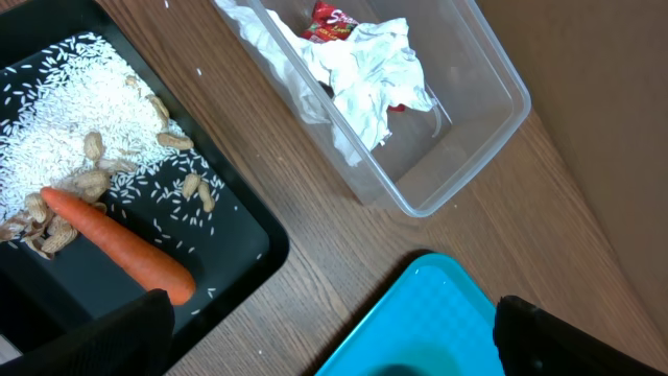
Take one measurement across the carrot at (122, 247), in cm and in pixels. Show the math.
Physical span ≈ 13.8 cm
Edges: (42, 190), (190, 296)
Span in the image = √((190 - 42)² + (296 - 190)²) = 182 px
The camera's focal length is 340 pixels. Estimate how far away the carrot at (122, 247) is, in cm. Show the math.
Distance = focal length × physical span / span in the image = 340 × 13.8 / 182 = 25.8 cm
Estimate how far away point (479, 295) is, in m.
0.41
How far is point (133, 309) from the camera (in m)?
0.08
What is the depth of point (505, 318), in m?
0.09
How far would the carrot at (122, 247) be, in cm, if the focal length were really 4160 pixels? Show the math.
Distance = focal length × physical span / span in the image = 4160 × 13.8 / 182 = 315.4 cm
